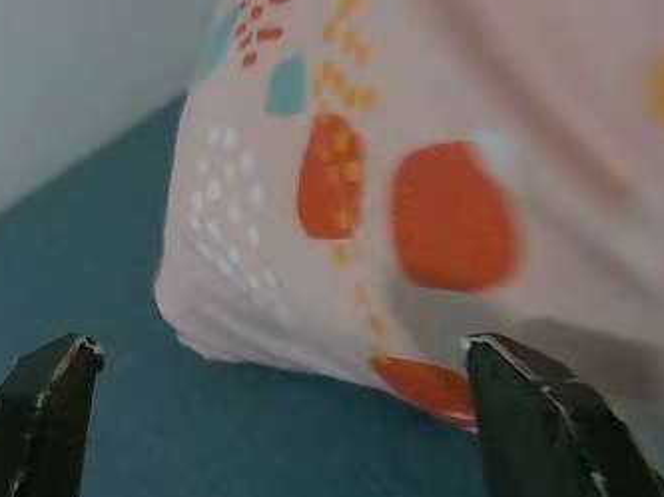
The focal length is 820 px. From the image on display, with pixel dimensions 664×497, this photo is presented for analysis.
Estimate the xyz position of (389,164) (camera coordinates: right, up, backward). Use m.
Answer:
(0.011, 0.016, -0.163)

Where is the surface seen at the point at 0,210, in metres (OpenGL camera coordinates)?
(-0.258, 0.030, -0.607)

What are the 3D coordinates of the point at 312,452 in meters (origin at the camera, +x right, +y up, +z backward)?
(-0.007, -0.068, -0.274)

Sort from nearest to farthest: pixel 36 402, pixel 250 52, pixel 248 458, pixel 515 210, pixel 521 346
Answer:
pixel 36 402 < pixel 521 346 < pixel 515 210 < pixel 250 52 < pixel 248 458

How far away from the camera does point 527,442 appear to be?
94mm

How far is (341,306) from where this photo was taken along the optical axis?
0.196 meters

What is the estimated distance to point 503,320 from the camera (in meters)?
0.142

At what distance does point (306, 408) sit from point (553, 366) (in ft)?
0.668

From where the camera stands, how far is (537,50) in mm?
123

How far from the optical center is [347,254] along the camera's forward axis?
0.185 metres

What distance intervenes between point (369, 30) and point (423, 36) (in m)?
0.021

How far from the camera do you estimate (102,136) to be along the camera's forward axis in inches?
24.55

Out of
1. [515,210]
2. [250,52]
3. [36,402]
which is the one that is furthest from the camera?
[250,52]

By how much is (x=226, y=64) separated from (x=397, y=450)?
12.9 centimetres

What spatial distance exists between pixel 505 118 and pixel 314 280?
0.083 m

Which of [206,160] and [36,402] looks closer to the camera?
[36,402]

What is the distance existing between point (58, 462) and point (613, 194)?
0.079m

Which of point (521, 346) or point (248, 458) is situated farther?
point (248, 458)

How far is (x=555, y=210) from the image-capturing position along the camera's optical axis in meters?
0.126

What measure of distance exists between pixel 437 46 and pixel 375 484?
0.153m

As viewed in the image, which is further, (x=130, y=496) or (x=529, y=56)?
(x=130, y=496)

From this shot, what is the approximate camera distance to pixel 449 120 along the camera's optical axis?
14.4 cm

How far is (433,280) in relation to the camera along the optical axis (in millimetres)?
158
